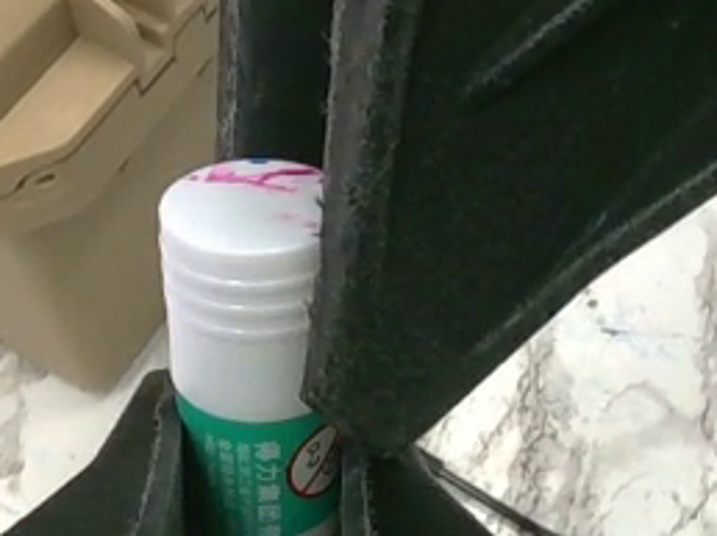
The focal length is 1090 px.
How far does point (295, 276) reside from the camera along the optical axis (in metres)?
0.107

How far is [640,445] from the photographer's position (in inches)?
18.41

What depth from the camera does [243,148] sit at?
0.411 ft

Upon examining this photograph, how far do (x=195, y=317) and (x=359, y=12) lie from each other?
36 mm

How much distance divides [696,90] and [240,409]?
55mm

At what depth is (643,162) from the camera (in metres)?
0.105

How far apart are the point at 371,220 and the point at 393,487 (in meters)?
0.026

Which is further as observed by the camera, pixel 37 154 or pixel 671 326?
pixel 671 326

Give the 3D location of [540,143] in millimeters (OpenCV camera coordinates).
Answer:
(16, -11, 99)

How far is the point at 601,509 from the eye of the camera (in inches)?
17.78

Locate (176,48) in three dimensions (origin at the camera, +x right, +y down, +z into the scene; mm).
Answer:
(-61, -73, 362)

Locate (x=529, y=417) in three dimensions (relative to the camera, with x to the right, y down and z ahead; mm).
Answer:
(74, 65, 477)

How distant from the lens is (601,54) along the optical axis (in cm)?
9.7

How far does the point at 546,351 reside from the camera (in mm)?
495

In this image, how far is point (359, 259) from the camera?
0.316ft

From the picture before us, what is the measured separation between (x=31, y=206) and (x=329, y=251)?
0.258m

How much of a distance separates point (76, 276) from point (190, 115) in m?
0.078

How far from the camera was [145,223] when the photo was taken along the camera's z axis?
437 mm

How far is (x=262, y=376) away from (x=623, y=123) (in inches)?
1.70
